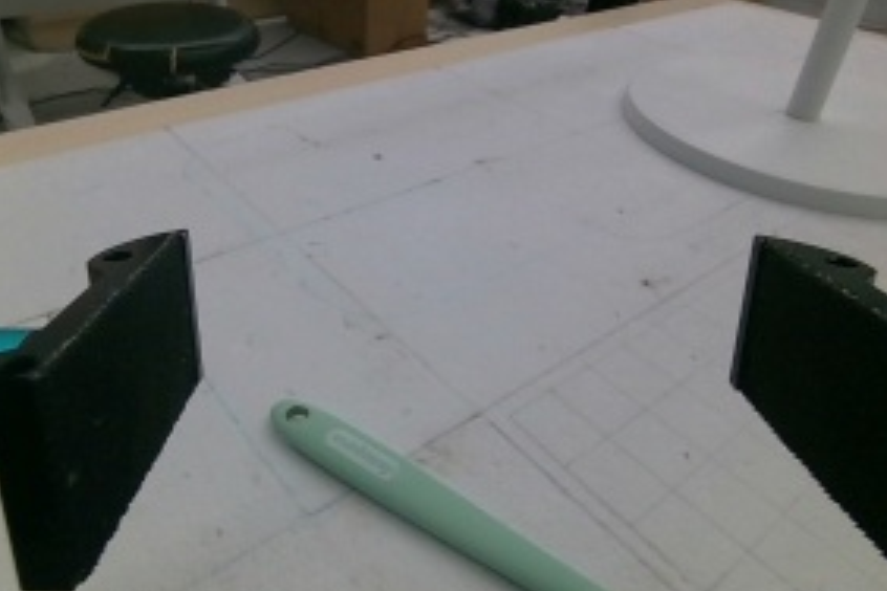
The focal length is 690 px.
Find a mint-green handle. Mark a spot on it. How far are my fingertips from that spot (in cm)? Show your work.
Where the fingertips would meet: at (458, 281), depth ≈ 11.4 cm
Mint-green handle: at (369, 466), depth ≈ 19.4 cm
Forward = object depth - fingertip depth = 19.4 - 11.4 = 8.0 cm
Right of the fingertips ≈ -1.8 cm
Down from the fingertips ≈ 5.8 cm
Distance = √(forward² + right² + down²) = √(8.0² + (-1.8)² + 5.8²) = 10.0 cm
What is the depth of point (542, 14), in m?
2.43
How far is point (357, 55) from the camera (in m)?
2.38
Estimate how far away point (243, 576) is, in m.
0.17
